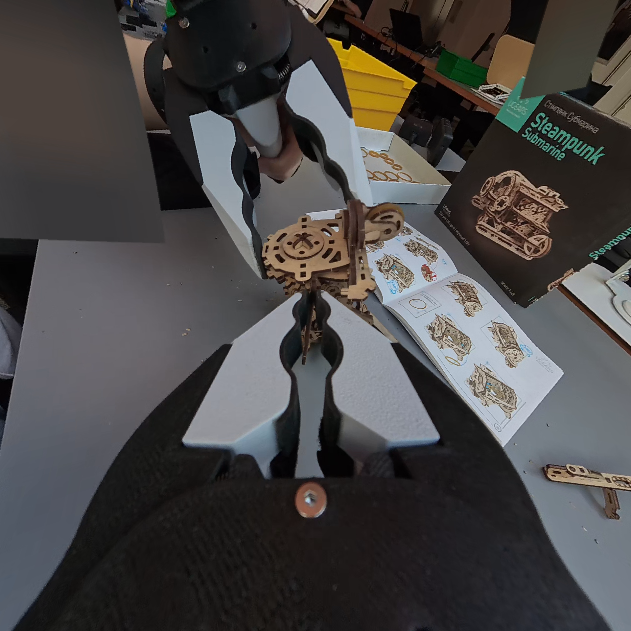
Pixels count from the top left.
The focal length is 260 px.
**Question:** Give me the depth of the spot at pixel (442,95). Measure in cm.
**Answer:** Roughly 191.7 centimetres

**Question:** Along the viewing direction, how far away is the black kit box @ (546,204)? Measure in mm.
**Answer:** Roughly 287 millimetres

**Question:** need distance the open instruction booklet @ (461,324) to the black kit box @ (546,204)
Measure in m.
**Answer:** Roughly 0.165 metres

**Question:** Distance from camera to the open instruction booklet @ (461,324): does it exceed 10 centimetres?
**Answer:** Yes

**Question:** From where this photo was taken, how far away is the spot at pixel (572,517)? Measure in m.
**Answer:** Roughly 0.190 metres

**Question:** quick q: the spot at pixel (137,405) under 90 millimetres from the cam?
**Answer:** No

